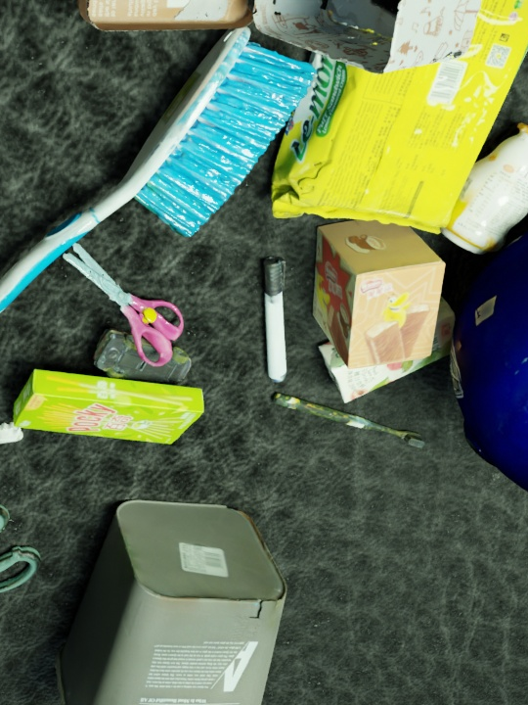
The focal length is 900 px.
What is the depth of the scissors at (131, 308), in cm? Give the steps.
Edge pixels: (77, 242), (170, 362)
Actual size across the view ≈ 12.8 cm
Size in the image = sqrt((170 - 77)^2 + (362 - 242)^2) = 152 px
Distance from the camera = focal length * actual size / size in the image = 900 * 12.8 / 152 = 75.8 cm
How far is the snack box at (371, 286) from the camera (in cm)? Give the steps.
Edge pixels: (372, 220), (372, 366)
Actual size across the view ≈ 12.6 cm
Size in the image = 366 - 220 = 146 px
Distance from the camera = focal length * actual size / size in the image = 900 * 12.6 / 146 = 77.7 cm
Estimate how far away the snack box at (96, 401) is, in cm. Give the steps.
Edge pixels: (17, 398), (199, 417)
Actual size across the view ≈ 16.6 cm
Size in the image = sqrt((199 - 17)^2 + (417 - 398)^2) = 183 px
Distance from the camera = focal length * actual size / size in the image = 900 * 16.6 / 183 = 81.6 cm
